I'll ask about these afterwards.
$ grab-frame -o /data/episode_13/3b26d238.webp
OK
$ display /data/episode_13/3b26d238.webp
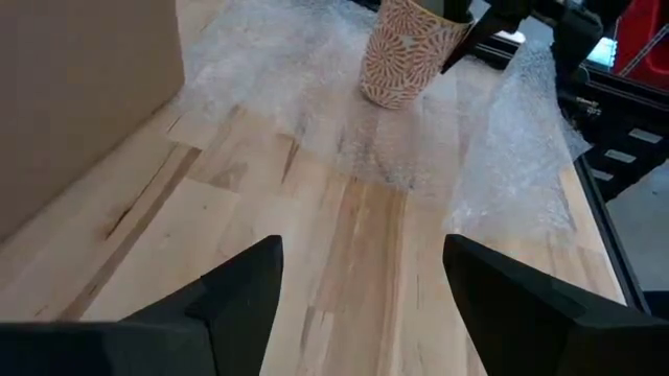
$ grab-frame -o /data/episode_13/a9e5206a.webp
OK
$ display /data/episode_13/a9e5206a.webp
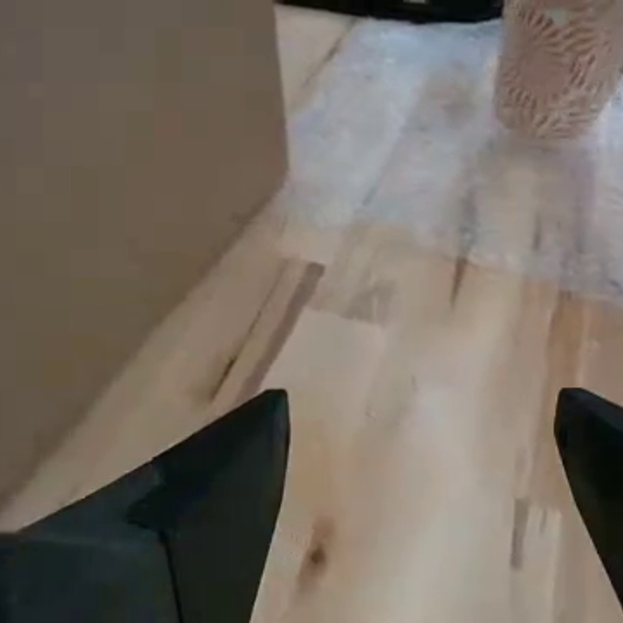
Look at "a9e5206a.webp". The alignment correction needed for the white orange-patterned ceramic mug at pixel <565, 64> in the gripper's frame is 9.7 cm right and 8.3 cm up.
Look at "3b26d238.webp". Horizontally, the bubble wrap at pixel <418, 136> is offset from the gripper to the right.
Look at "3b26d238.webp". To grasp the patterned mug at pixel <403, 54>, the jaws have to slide right.
